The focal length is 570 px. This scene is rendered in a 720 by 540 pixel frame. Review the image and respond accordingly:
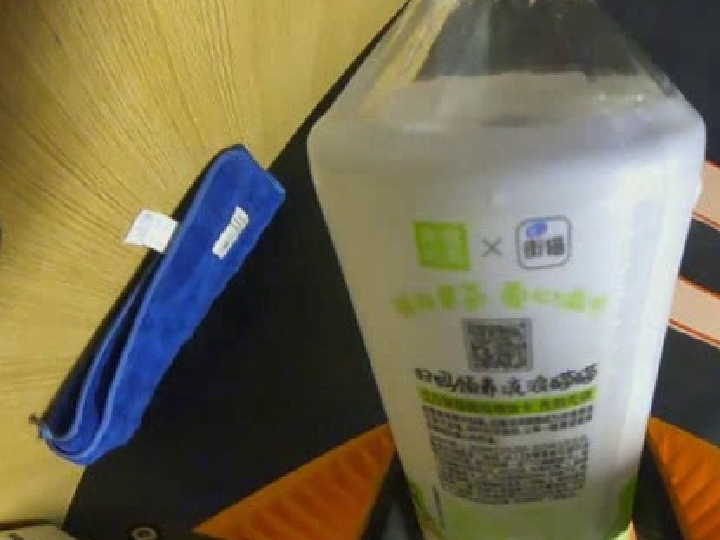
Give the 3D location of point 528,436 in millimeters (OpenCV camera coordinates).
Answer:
(25, 31, 83)

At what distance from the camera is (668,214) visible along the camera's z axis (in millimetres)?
64

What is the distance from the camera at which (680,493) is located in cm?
8.9

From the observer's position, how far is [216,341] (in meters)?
0.489

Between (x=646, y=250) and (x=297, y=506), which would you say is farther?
(x=297, y=506)

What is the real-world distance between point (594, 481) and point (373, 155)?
7.8 centimetres

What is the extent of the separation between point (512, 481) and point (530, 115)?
7.0 cm

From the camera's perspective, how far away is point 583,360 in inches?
2.91

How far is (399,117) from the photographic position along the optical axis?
67mm

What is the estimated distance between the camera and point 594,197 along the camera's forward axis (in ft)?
0.196

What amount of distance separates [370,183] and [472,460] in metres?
0.056

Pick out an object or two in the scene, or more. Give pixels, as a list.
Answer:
- blue cloth (165, 325)
- water bottle (509, 264)

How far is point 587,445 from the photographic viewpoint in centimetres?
8.5

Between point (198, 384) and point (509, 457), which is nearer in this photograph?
point (509, 457)

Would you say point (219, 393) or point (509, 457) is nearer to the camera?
point (509, 457)

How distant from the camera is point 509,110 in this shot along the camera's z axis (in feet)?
0.202

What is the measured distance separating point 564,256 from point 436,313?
0.020m

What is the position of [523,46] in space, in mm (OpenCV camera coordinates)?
(20, -33, 64)
